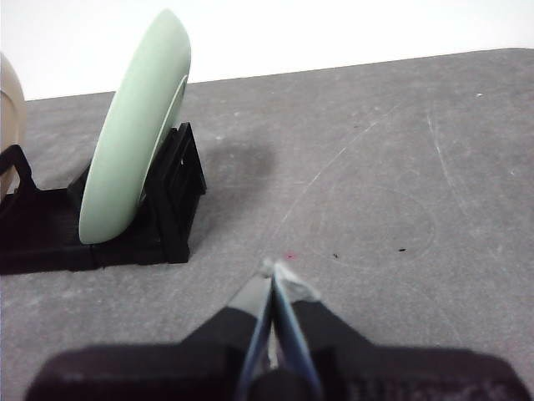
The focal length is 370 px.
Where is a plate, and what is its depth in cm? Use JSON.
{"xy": [147, 100], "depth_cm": 23.4}
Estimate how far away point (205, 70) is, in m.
0.73
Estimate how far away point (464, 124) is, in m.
0.46
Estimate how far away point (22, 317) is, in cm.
28.4
